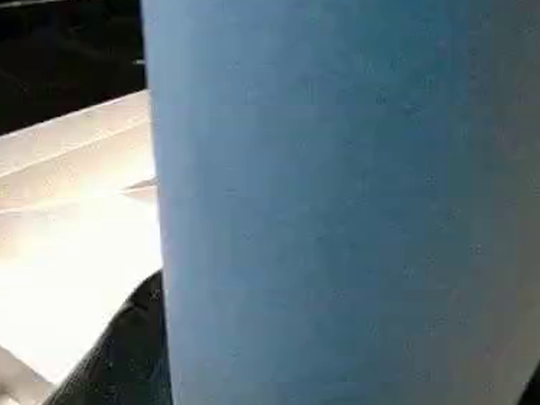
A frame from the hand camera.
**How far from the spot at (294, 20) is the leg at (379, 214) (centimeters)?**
1.6 centimeters

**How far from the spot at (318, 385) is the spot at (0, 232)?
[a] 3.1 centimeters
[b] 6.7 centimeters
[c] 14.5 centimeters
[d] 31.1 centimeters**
[d] 31.1 centimeters

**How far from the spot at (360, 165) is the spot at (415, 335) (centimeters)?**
1.7 centimeters

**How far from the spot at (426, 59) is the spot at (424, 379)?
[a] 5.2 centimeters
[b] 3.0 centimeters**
[b] 3.0 centimeters

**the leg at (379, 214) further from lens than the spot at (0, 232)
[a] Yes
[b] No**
[b] No

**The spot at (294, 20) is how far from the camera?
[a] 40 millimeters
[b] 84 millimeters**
[a] 40 millimeters

